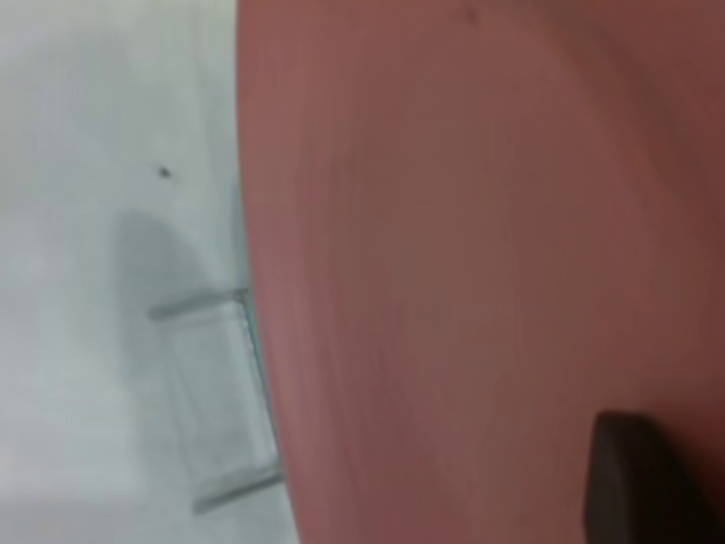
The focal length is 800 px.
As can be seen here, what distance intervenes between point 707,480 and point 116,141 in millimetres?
307

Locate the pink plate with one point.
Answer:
(506, 242)

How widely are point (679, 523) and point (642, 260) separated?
2.20 inches

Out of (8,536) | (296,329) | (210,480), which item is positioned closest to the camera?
(296,329)

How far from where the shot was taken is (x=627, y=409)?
0.146m

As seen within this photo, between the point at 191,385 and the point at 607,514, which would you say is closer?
the point at 607,514

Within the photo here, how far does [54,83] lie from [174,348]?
0.132 metres

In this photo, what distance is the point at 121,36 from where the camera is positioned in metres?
0.384

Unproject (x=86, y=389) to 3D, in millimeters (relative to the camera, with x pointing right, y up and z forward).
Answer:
(-115, -49, 334)

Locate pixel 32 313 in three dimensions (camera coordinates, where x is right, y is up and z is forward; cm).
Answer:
(-13.6, -1.7, 33.3)

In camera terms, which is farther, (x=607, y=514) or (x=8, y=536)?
(x=8, y=536)

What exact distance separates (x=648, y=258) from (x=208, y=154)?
28.4 cm

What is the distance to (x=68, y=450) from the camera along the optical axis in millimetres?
325

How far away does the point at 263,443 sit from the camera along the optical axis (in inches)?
14.18

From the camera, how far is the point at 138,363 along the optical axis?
1.137ft

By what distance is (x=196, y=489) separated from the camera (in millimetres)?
343

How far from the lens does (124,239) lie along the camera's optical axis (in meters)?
0.358

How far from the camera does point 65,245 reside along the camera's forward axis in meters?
0.347
